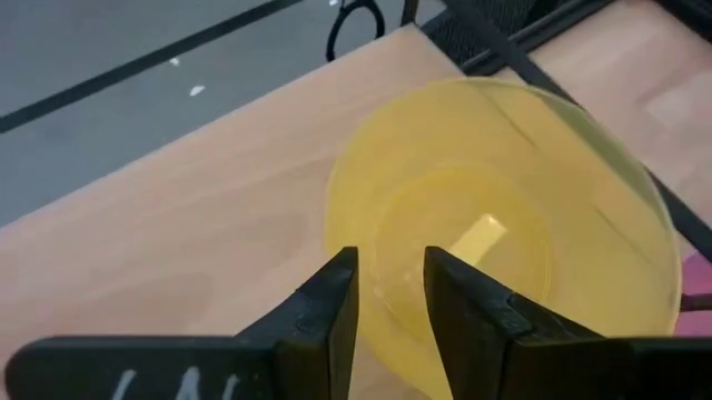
Operator question: how far should I jog the arm left/right and up/down to center on the yellow bowl seen at (483,172) in centimetres? Positive means left and down. (-4.5, -1.4)
